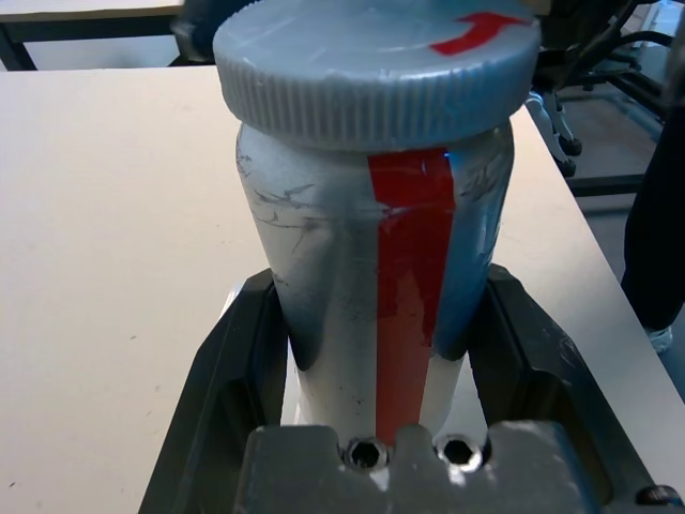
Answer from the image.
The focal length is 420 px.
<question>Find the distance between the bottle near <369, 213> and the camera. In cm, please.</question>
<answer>7.3 centimeters</answer>
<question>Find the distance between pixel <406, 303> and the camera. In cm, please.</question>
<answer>8.7 centimeters</answer>
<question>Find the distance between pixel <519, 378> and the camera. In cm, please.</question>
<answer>8.5 centimeters</answer>
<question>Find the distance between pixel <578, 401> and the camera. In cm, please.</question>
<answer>7.6 centimeters</answer>
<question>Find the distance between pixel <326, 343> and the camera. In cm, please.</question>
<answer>9.9 centimeters</answer>
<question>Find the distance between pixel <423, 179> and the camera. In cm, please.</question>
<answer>7.1 centimeters</answer>
